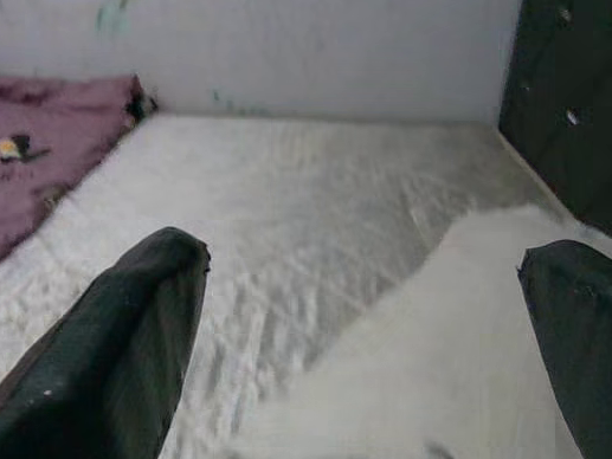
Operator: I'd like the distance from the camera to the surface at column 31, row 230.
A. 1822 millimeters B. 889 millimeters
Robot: B
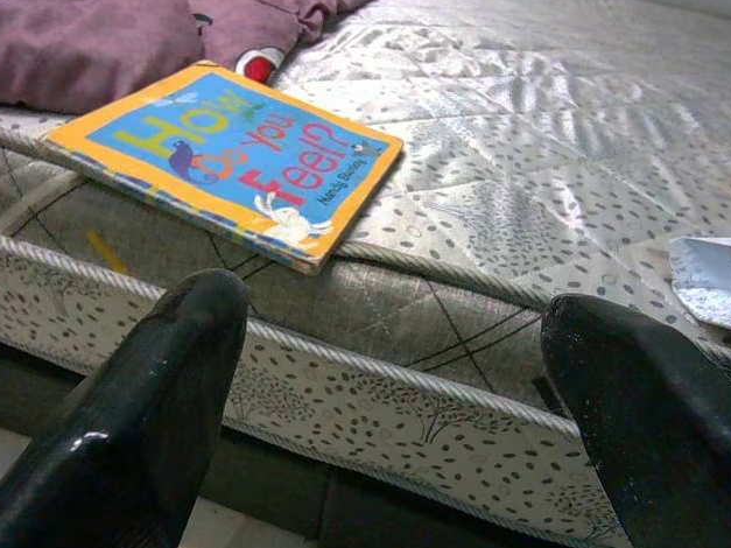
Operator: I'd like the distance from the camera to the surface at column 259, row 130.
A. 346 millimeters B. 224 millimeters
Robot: A
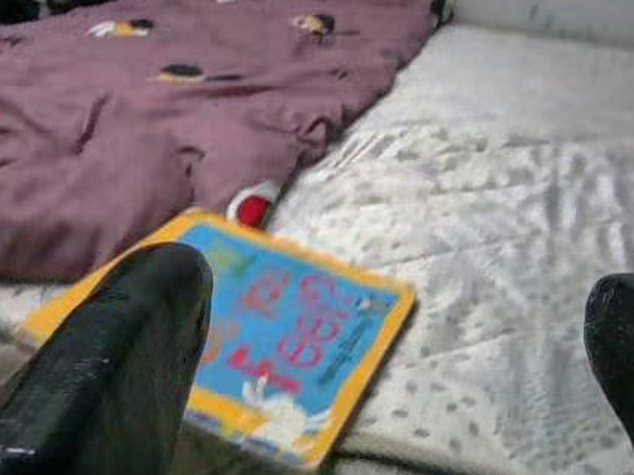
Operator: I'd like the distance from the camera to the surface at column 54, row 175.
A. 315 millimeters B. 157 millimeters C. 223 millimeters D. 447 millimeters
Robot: D
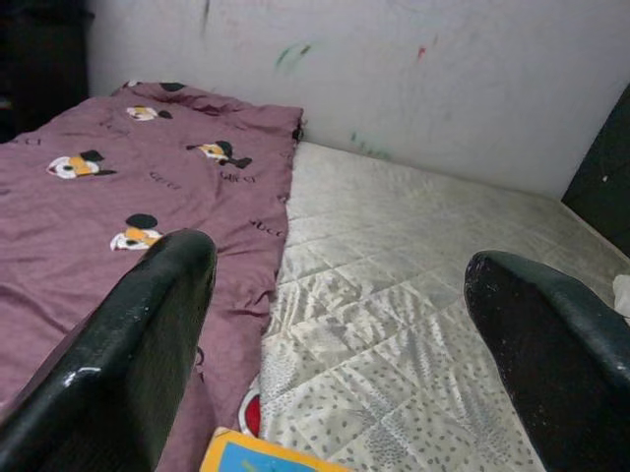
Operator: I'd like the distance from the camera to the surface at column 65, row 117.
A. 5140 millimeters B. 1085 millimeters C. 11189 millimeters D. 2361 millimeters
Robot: B
